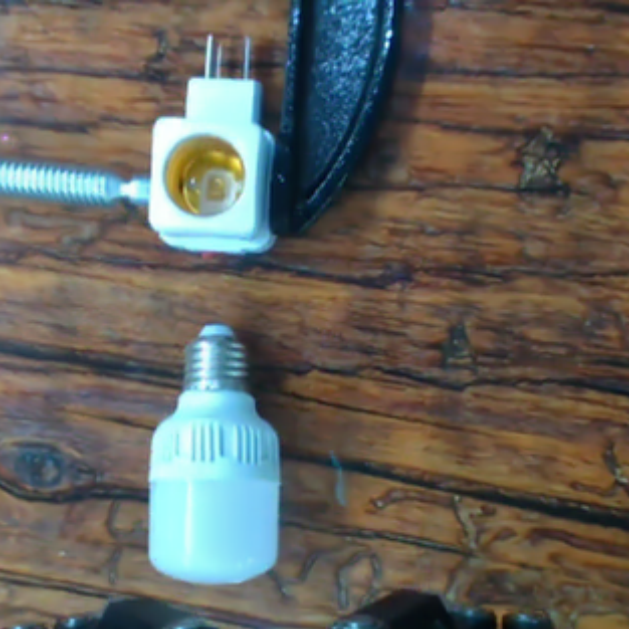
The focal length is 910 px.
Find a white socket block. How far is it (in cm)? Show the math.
Location: (226, 99)
Endpoints: (212, 79), (212, 252)
Size in the image = 252 − 79 = 173 px
Physical size ≈ 6.6 cm
Distance from the camera = focal length × physical size ÷ size in the image = 910 × 6.6 ÷ 173 = 34.7 cm
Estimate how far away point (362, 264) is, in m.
0.362
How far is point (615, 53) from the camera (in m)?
0.345
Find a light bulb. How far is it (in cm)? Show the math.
Location: (216, 445)
Endpoints: (215, 326), (215, 583)
Size in the image = 583 − 326 = 257 px
Physical size ≈ 9.7 cm
Distance from the camera = focal length × physical size ÷ size in the image = 910 × 9.7 ÷ 257 = 34.3 cm
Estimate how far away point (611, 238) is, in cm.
35.1
